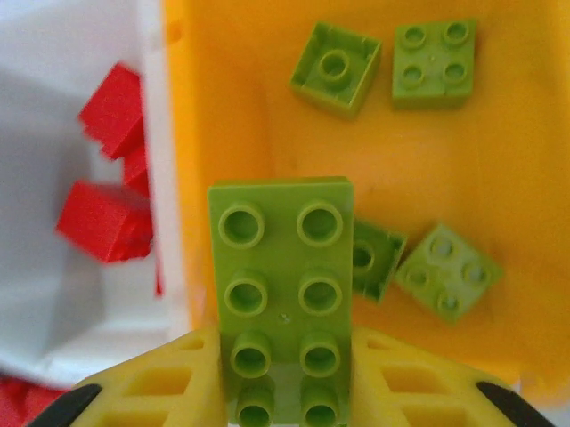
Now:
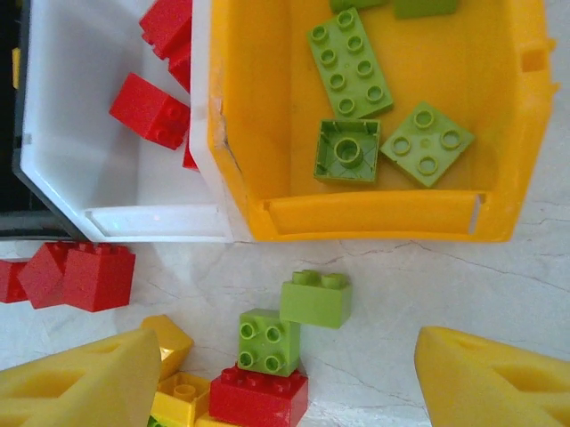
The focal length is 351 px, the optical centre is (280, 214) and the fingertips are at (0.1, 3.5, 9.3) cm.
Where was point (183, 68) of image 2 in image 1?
[142, 181]
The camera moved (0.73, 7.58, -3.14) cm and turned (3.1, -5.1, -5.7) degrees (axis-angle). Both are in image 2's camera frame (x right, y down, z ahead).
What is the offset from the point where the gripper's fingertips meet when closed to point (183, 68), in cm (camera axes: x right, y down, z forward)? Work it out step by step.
In image 1: (142, 181)
Lens distortion: small
With the camera's turn undone = (142, 181) rotated by (-3.1, 5.1, 5.7) degrees = (180, 189)
Shift in y = 189 - 68 = 121 px
Pixels from centre = 189 - 214 = -25 px
Depth = (focal length × move down - pixels from centre × move ahead) / shift = (351 × 7.58 - (-25) × (-3.14)) / 121 = (2660.58 - 78.5) / 121 = 2582.08 / 121 = 21.3 cm
Right of the camera = (x - centre x) × depth / focal length = (183 - 280) × 21.3 / 351 = -5.9 cm
Down from the camera = (y - centre y) × depth / focal length = (68 - 214) × 21.3 / 351 = -8.9 cm
Offset = (right, down, depth) - fingertips = (-5.9, -8.9, 21.3) - (0.1, 3.5, 9.3) = (-6.0, -12.4, 12.0) cm
Between the fingers? no
